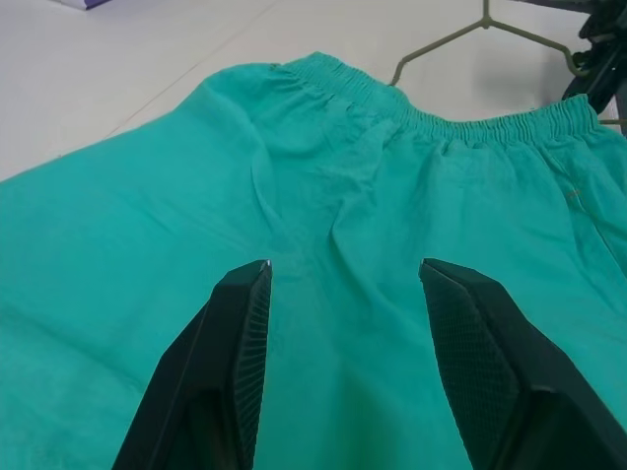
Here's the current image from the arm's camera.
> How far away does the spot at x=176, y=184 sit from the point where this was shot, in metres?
0.233 m.
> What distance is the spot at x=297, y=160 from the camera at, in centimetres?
24.9 cm.
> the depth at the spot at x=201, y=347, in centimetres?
6.6 cm.
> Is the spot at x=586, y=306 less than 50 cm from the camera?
Yep.
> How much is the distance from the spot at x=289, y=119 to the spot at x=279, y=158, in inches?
1.4 in.
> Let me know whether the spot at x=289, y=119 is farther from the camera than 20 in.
Nope.
